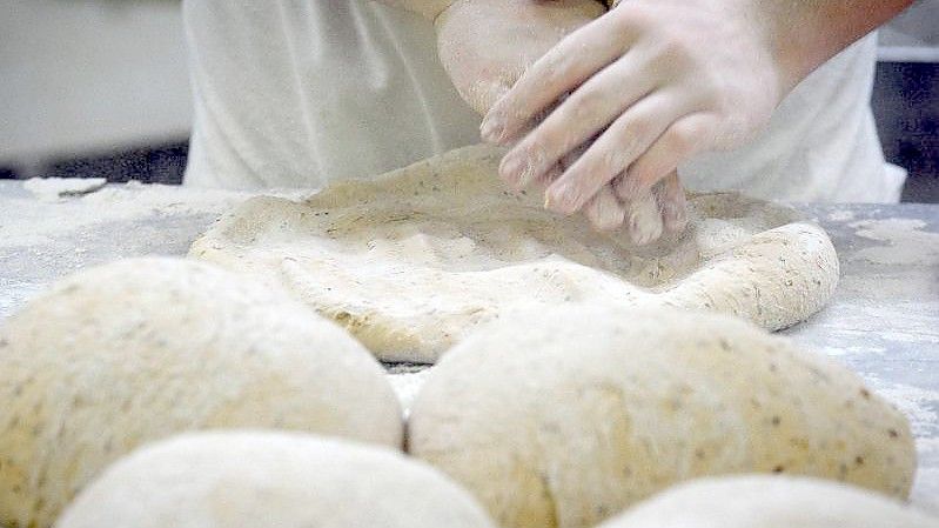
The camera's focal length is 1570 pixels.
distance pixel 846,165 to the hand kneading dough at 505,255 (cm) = 40.1
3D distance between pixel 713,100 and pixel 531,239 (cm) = 14.8
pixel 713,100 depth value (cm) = 96.7
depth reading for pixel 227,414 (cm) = 68.3
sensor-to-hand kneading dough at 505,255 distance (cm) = 100.1
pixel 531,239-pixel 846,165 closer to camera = pixel 531,239
